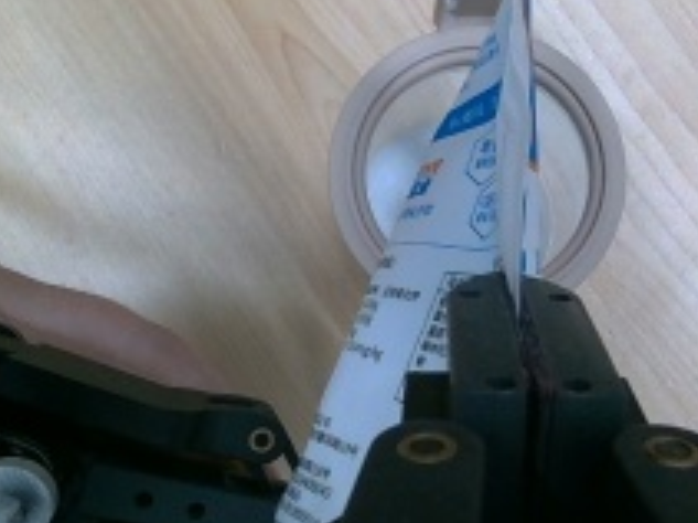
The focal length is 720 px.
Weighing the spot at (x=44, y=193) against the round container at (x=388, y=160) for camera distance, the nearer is the round container at (x=388, y=160).
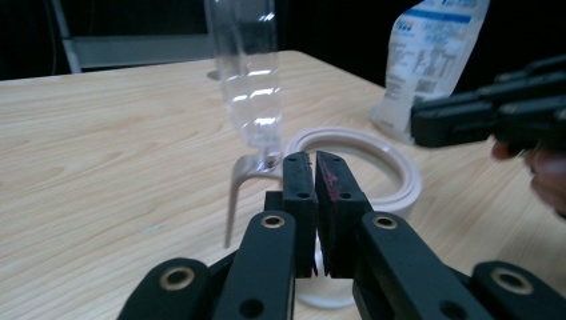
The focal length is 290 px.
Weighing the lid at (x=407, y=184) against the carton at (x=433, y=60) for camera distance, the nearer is the lid.
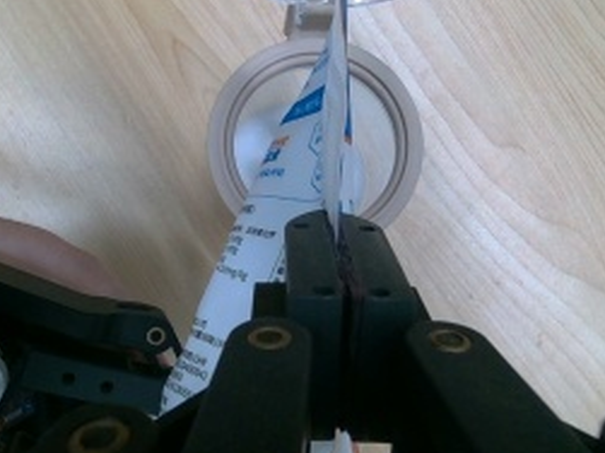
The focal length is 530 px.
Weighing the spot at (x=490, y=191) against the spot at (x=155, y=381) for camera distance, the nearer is the spot at (x=155, y=381).
